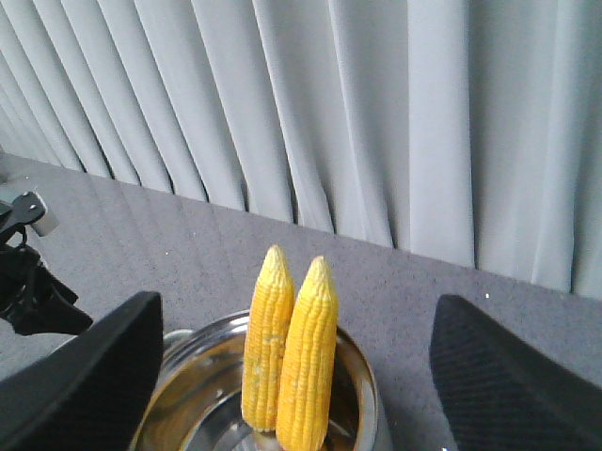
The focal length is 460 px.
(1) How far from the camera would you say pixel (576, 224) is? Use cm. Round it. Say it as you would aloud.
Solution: Fifty-seven centimetres
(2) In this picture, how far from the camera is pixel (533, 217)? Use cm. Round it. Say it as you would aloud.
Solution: Sixty-one centimetres
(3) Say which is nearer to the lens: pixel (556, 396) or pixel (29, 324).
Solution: Pixel (556, 396)
